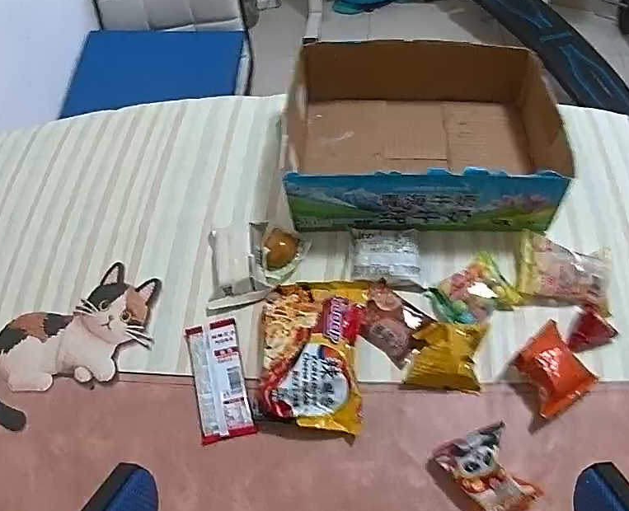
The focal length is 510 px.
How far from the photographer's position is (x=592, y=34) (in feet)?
6.365

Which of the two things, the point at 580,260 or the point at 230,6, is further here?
the point at 230,6

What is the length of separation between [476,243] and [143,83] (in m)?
0.942

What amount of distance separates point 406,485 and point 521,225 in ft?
1.143

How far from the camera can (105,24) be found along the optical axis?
126.0 cm

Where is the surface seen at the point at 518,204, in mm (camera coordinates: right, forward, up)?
(243, 575, 65)

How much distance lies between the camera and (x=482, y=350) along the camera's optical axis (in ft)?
1.795

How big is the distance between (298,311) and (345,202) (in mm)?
140

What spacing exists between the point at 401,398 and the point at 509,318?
0.532 feet

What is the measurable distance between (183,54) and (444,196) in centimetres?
93.2

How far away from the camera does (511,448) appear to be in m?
0.485

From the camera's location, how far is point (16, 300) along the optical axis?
651 millimetres

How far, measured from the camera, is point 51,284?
0.659 metres

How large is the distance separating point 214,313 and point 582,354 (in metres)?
0.445

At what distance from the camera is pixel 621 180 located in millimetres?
662

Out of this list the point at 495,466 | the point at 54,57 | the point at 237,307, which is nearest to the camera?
the point at 495,466

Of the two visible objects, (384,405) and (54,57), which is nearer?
(384,405)

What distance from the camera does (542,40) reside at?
1642 mm

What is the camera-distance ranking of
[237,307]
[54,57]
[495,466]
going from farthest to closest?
[54,57] > [237,307] > [495,466]

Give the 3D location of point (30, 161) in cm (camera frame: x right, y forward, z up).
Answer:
(-50.9, 80.4, 18.1)

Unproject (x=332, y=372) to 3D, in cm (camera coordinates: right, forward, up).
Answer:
(1.8, 51.5, -12.0)

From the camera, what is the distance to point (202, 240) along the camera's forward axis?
670mm

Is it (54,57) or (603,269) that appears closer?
(603,269)
